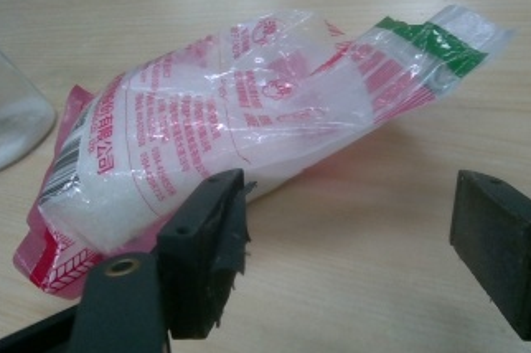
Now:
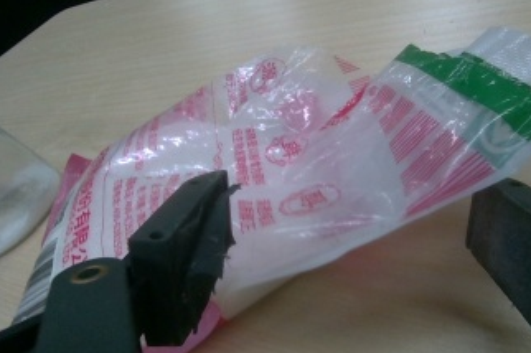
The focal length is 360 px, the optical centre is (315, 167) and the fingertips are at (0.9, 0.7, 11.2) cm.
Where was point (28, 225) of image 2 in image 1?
[25, 146]
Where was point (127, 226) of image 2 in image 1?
[150, 124]
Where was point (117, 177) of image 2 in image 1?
[138, 91]
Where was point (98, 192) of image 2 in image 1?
[120, 101]
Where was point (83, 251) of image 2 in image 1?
[108, 143]
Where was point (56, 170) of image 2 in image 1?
[51, 103]
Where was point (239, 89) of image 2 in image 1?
[243, 40]
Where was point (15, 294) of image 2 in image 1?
[17, 204]
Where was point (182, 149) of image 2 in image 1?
[191, 81]
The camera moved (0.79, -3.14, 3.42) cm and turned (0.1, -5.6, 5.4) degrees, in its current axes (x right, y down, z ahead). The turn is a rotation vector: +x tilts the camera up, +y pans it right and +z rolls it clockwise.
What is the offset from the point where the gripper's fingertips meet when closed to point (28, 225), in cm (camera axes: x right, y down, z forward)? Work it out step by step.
Same point in image 1: (25, 146)
Lens distortion: small
Without the rotation = (25, 146) rotated by (-0.1, 5.6, -5.4) degrees = (78, 172)
Shift in y = 172 - 225 = -53 px
Pixels from centre = 172 - 167 = 5 px
Depth = (focal length * move down - pixels from centre * move ahead) / shift = (360 * (-3.14) - 5 * 3.42) / (-53) = (-1130.4 - 17.1) / (-53) = -1147.5 / (-53) = 21.7 cm
Right of the camera: about -17.5 cm
Down from the camera: about 3.5 cm
Offset = (right, down, depth) - fingertips = (-17.5, 3.5, 21.7) - (0.9, 0.7, 11.2) = (-18.4, 2.8, 10.5) cm
Between the fingers? no
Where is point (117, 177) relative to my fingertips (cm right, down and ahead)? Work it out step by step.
Same point in image 1: (138, 91)
Lens distortion: small
Without the rotation = (138, 91) rotated by (-0.1, 5.6, -5.4) degrees = (174, 110)
Shift in y = 110 - 177 = -67 px
Pixels from centre = 110 - 167 = -57 px
Depth = (focal length * move down - pixels from centre * move ahead) / shift = (360 * (-3.14) - (-57) * 3.42) / (-67) = (-1130.4 - (-194.94)) / (-67) = -935.46 / (-67) = 14.0 cm
Right of the camera = (x - centre x) * depth / focal length = (117 - 315) * 14.0 / 360 = -7.7 cm
Down from the camera = (y - centre y) * depth / focal length = (177 - 167) * 14.0 / 360 = 0.4 cm
Offset = (right, down, depth) - fingertips = (-7.7, 0.4, 14.0) - (0.9, 0.7, 11.2) = (-8.6, -0.3, 2.8) cm
Between the fingers? no
